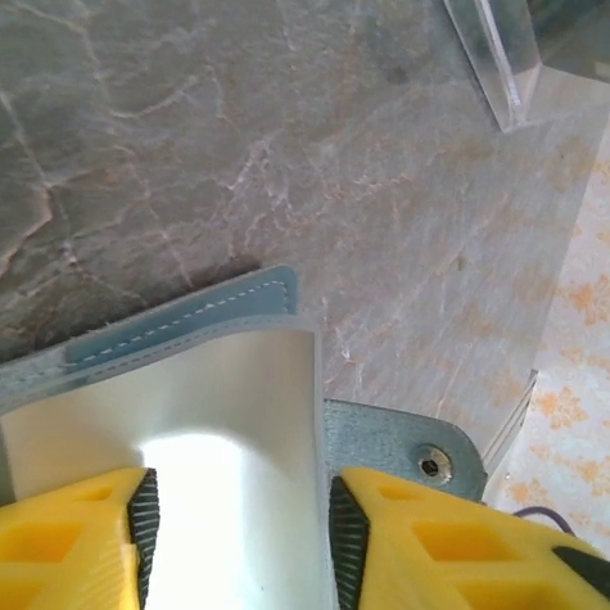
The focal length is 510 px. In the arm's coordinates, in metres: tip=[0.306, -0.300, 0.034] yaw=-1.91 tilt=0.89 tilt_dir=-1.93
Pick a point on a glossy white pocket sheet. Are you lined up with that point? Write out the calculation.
Glossy white pocket sheet: pixel (217, 405)
Spot straight below the gripper: (194, 459)
Offset right in the picture ≈ 0.007 m
Offset up in the picture ≈ 0.009 m
Picture right, in the arm's axes = (cos(yaw), sin(yaw)) = (cos(-1.91), sin(-1.91)) = (-0.333, -0.943)
Picture up, in the arm's axes = (-sin(yaw), cos(yaw)) = (0.943, -0.333)
Move = offset right · picture right + offset up · picture up = 0.007 · (-0.333, -0.943) + 0.009 · (0.943, -0.333) = (0.006, -0.010) m
Target = tip + move = (0.306, -0.300) + (0.006, -0.010) = (0.312, -0.310) m
Distance to move = √(0.006² + (-0.010)²) = 0.012 m
Lined up (within 0.02 m)? 0.012 < 0.02, so yes
